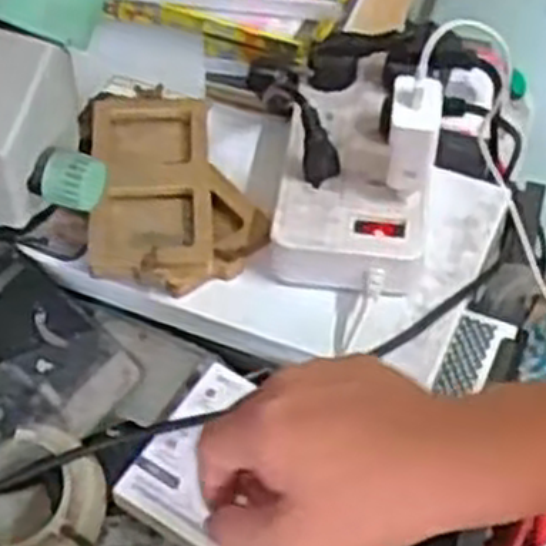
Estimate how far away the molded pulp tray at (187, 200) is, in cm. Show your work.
Endpoints: (178, 98), (178, 296)
Actual size ~ 13.7 cm
Size in the image = 296 - 98 = 198 px
Focal length ~ 1130 px
Distance = focal length * actual size / size in the image = 1130 * 13.7 / 198 = 78.2 cm
